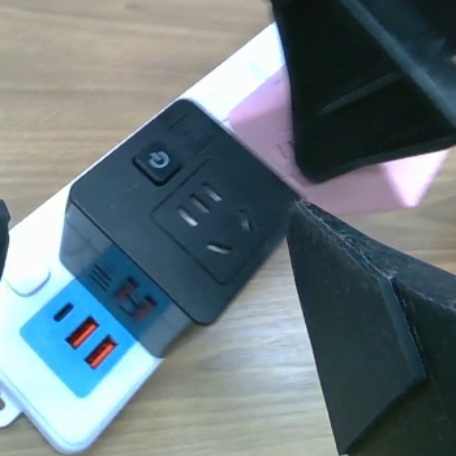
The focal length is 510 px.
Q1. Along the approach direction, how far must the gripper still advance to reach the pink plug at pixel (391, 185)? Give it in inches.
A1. I'd say 0.9 inches.

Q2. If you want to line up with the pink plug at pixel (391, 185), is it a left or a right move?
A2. Right, I think.

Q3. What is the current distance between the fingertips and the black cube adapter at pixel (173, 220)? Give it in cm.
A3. 1.2 centimeters, roughly.

